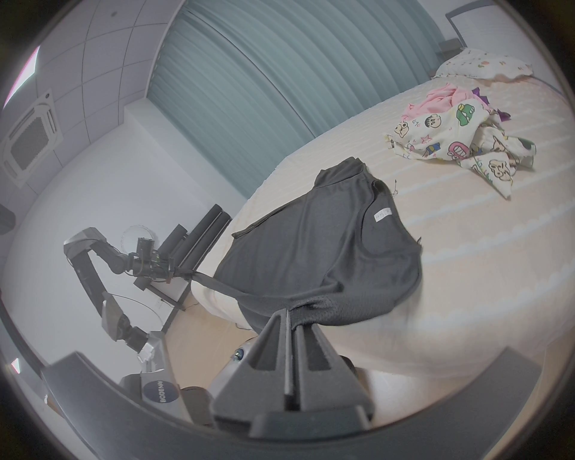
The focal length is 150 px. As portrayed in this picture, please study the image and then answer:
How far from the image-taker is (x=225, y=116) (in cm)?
165.3

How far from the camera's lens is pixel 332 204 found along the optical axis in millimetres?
375

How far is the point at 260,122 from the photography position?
161.9 centimetres

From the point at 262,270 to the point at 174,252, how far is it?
2046 mm

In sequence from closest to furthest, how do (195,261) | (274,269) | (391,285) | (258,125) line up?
(391,285), (274,269), (258,125), (195,261)

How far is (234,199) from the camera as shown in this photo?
260.1 centimetres

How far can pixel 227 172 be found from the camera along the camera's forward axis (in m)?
2.426

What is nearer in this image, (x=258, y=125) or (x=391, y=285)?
(x=391, y=285)

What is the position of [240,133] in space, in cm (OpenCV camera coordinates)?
(-63.4, -128.9, 180.9)

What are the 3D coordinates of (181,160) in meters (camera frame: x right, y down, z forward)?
(-1.653, -1.080, 2.010)

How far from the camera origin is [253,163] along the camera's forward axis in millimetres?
2131

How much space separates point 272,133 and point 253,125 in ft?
0.871

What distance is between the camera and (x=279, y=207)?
1.887 ft

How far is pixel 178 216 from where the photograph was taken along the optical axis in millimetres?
2023

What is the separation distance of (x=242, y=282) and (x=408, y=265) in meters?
0.380

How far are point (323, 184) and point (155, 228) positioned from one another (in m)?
2.430

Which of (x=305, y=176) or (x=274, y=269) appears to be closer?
(x=274, y=269)

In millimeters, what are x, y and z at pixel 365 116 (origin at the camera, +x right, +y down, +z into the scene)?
(509, -748, 810)

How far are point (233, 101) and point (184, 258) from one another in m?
2.102

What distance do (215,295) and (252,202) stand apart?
0.671 m

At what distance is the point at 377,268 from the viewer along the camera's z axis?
0.187 metres

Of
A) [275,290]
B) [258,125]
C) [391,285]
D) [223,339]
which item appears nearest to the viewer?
[391,285]

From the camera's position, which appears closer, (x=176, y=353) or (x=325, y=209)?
(x=325, y=209)
